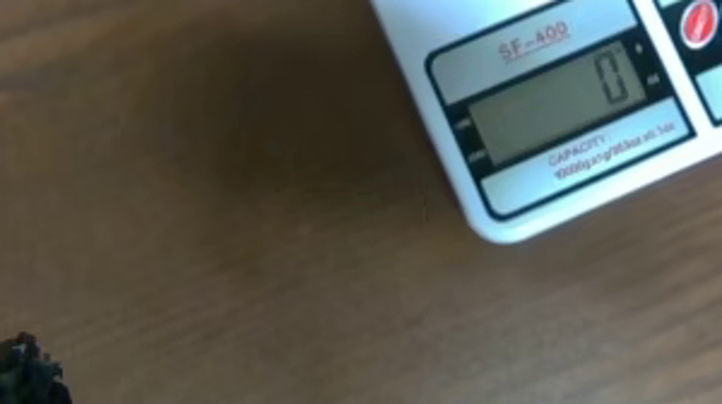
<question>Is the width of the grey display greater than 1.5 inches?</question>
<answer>No.</answer>
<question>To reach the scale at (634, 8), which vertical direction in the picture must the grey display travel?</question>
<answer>Up.</answer>
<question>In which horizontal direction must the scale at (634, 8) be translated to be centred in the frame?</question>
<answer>Left.</answer>
